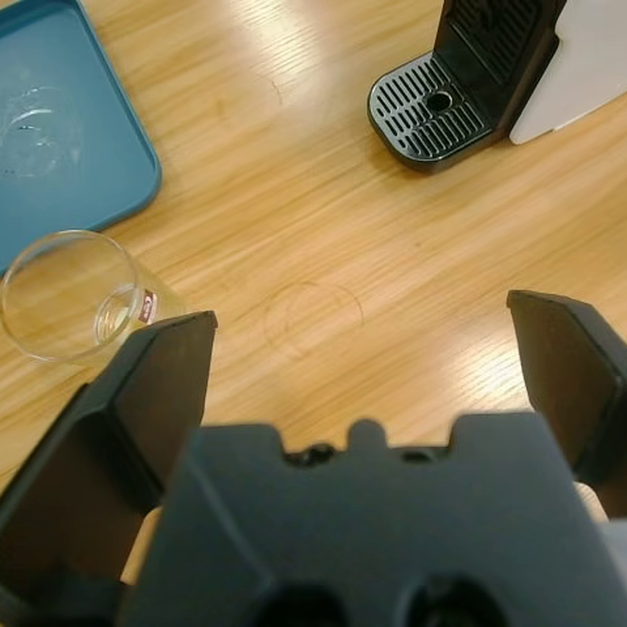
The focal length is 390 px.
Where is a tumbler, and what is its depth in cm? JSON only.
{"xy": [71, 295], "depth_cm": 29.0}
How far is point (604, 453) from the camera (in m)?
0.081
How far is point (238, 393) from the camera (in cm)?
28.2
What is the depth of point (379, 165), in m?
0.319
